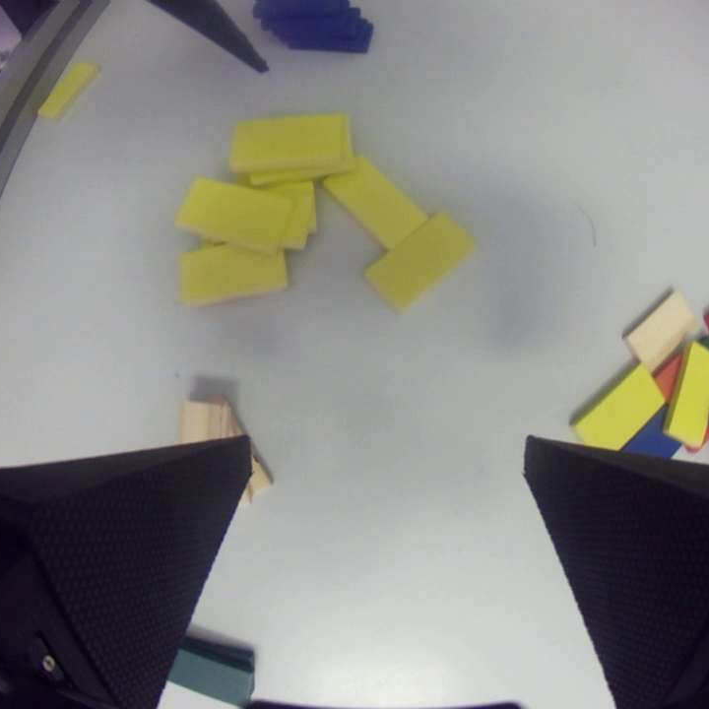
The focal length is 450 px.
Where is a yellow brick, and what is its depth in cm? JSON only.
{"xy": [434, 249], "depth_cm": 17.3}
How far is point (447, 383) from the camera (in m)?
0.167
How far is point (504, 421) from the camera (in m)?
0.165
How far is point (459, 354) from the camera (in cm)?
17.0
